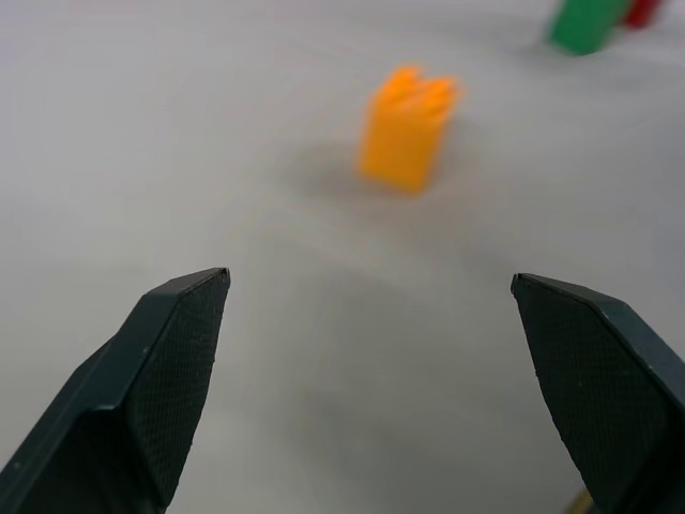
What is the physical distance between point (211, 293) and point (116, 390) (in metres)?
0.034

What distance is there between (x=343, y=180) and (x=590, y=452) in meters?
0.139

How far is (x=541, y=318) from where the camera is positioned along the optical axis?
0.089 metres

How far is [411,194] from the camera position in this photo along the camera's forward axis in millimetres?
186

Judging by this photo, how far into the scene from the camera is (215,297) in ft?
0.301

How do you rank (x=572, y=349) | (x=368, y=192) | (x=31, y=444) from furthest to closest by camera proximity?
(x=368, y=192) > (x=572, y=349) > (x=31, y=444)

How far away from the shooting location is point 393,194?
184 millimetres

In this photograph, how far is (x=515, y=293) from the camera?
0.105 metres

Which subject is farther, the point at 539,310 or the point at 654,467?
the point at 539,310

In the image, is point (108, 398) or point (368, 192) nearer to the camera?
point (108, 398)

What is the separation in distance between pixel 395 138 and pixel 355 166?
2.8cm

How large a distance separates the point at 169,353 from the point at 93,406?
13 millimetres

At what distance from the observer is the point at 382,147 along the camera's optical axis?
0.178 m

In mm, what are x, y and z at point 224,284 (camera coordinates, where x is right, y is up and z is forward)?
(-28, -6, 99)

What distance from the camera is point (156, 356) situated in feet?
0.207

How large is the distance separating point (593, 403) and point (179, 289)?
7.5 cm

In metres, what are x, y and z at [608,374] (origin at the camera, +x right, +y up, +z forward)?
(0.043, -0.019, 0.067)

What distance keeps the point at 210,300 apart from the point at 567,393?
2.84 inches

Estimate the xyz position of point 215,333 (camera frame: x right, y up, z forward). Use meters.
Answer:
(-0.028, -0.016, 0.092)

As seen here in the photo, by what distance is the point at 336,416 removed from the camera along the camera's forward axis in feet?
0.369

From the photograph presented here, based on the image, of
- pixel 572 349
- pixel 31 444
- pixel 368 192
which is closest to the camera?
pixel 31 444

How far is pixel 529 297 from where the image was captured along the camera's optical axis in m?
0.096
